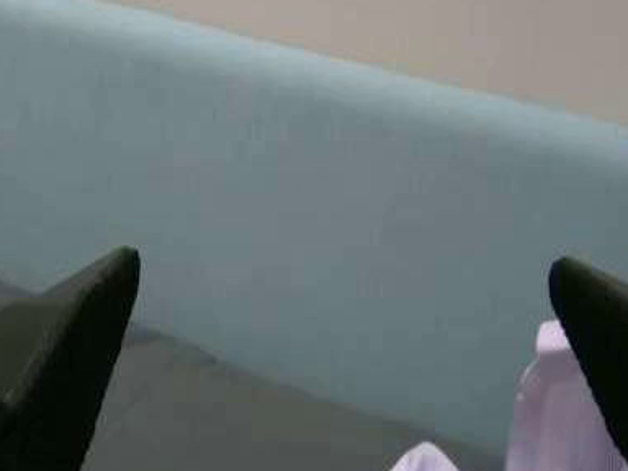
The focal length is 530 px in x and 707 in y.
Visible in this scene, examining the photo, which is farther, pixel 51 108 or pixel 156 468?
pixel 51 108

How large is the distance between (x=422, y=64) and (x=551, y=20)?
162mm

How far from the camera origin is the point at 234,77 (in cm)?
78.6

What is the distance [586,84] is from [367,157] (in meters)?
0.287

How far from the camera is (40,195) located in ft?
2.916

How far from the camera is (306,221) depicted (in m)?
0.798

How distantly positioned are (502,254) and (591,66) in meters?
0.208

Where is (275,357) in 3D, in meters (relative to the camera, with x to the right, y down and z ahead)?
(-0.062, 0.147, 0.843)

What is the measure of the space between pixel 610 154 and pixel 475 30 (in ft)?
0.691

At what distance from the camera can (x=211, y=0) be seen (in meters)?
0.782

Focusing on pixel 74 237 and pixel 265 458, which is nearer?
pixel 265 458

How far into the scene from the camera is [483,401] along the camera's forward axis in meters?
0.780

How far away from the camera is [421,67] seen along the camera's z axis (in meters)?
0.733

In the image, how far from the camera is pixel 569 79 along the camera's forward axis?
2.277 ft

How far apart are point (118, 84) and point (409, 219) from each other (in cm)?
47.1

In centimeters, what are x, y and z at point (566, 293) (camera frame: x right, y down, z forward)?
(5.8, 1.0, 12.3)

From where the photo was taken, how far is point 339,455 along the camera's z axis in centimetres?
66.0

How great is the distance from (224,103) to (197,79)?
0.050m

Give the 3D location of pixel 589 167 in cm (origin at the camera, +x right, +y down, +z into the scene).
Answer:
(35.8, -6.5, 70.4)

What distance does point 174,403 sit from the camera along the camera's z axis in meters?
0.674
